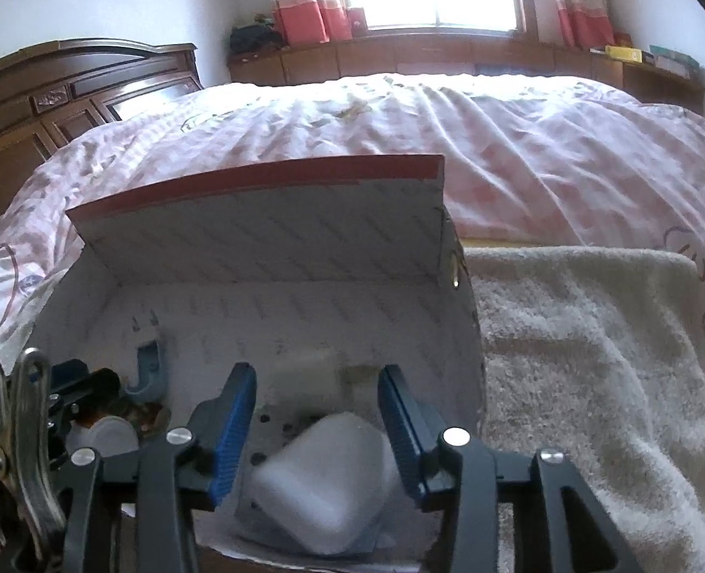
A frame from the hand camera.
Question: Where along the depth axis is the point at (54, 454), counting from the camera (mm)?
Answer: 77 mm

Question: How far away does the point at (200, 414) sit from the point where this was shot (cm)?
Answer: 8 cm

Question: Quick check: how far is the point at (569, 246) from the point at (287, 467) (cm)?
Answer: 23 cm

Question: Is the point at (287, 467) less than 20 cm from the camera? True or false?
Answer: true

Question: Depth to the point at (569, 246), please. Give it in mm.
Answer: 204 mm

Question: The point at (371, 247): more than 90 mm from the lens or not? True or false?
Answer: true

